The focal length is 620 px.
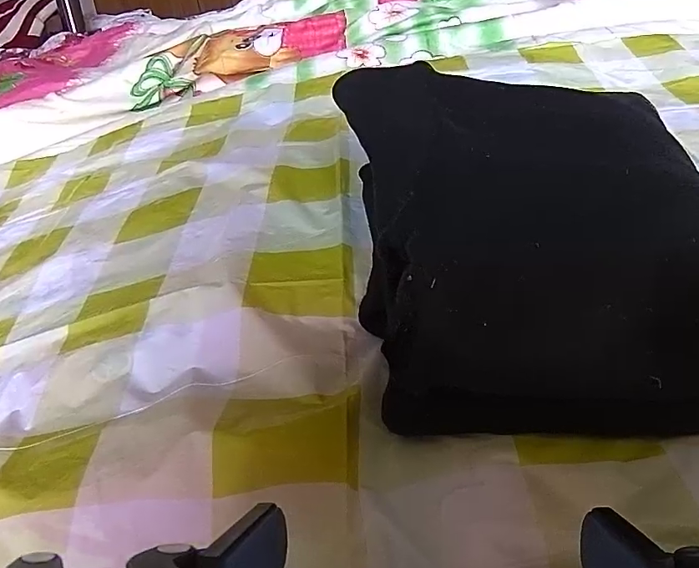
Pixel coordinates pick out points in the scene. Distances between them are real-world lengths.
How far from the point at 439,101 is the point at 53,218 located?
33.5 cm

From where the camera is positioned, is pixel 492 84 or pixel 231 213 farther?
pixel 231 213

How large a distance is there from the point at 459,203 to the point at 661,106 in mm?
323

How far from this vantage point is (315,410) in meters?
0.232

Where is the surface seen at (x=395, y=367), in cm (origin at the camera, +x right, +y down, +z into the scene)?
(1.4, 2.6, 19.1)

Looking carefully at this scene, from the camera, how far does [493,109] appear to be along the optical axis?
1.047ft

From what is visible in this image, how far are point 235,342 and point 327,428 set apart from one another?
79 mm

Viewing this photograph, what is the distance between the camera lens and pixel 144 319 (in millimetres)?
311

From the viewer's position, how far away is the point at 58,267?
0.398 m

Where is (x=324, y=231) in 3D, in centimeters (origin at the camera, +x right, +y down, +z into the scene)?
(-1.4, -3.0, 35.4)

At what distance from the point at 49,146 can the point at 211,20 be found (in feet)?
1.542

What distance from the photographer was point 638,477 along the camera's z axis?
186mm

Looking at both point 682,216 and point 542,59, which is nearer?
point 682,216

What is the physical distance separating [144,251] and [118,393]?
132mm

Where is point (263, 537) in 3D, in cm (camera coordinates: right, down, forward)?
(-2.0, 5.4, 12.6)

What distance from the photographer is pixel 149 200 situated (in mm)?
451

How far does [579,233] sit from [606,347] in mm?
54

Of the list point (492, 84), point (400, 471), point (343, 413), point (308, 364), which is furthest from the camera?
point (492, 84)

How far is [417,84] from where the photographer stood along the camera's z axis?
336 millimetres

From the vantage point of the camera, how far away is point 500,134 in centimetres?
29.2

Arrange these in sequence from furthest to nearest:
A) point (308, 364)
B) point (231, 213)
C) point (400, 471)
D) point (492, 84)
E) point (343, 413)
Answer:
1. point (231, 213)
2. point (492, 84)
3. point (308, 364)
4. point (343, 413)
5. point (400, 471)

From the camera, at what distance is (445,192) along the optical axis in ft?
0.814

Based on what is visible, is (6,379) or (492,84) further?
(492,84)
